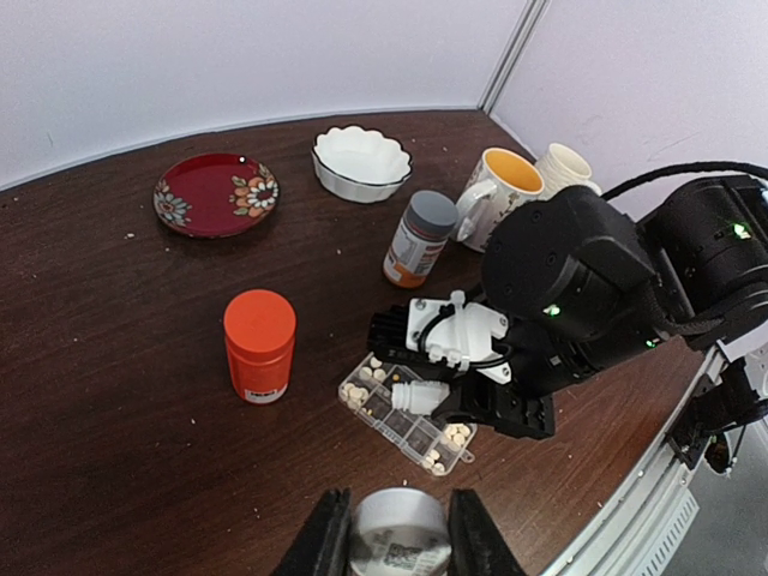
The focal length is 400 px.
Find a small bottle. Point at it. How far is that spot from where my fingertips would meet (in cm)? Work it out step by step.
Where the fingertips would meet: pixel (398, 509), depth ≈ 9.3 cm
Small bottle: pixel (430, 216), depth ≈ 38.7 cm
Ahead = object depth - fingertip depth = 38.7 - 9.3 = 29.4 cm
Right of the fingertips ≈ 3.4 cm
Down from the fingertips ≈ -13.4 cm
Total distance = sqrt(ahead^2 + right^2 + down^2) = sqrt(29.4^2 + 3.4^2 + (-13.4)^2) = 32.5 cm
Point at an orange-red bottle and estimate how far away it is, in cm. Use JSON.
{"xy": [259, 318], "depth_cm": 27.2}
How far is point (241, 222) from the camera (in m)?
0.44
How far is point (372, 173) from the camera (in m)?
0.56
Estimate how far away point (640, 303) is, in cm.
17.3
